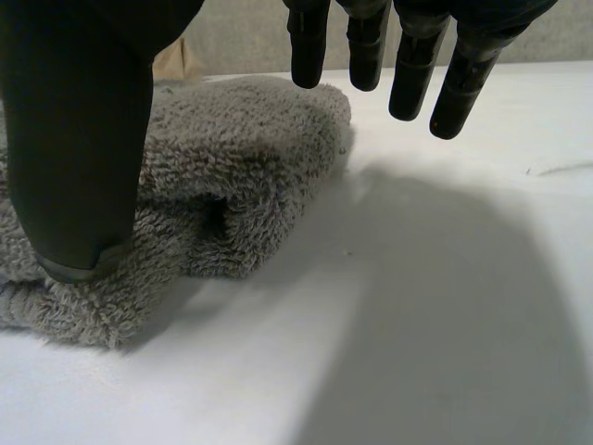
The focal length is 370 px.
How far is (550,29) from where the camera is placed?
0.548m

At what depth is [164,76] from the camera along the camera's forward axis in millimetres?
706

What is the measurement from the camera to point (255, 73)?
82.3cm

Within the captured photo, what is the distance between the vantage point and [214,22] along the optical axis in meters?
0.818

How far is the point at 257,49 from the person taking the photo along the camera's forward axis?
2.617ft

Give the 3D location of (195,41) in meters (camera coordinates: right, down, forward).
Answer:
(-0.231, -0.424, 0.863)

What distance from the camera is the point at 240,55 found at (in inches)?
32.45

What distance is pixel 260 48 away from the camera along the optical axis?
79.3 cm

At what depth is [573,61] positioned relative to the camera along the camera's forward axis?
54.4cm

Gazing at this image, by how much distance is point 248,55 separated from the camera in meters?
0.814
